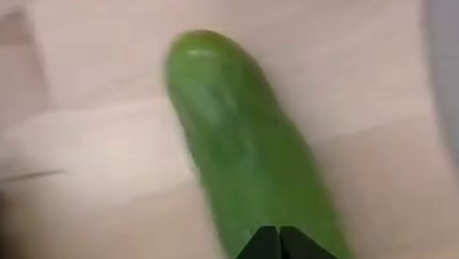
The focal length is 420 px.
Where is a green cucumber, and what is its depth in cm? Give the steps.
Location: (264, 189)
Opposite edges: (200, 174), (300, 137)
Size in pixels = sqrt((300 - 200)**2 + (174 - 137)**2) = 107 px
True size ~ 3.8 cm
Distance from the camera = focal length * true size / size in pixels = 420 * 3.8 / 107 = 14.9 cm
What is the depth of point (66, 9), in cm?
16.8
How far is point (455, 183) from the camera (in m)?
0.150
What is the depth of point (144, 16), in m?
0.162
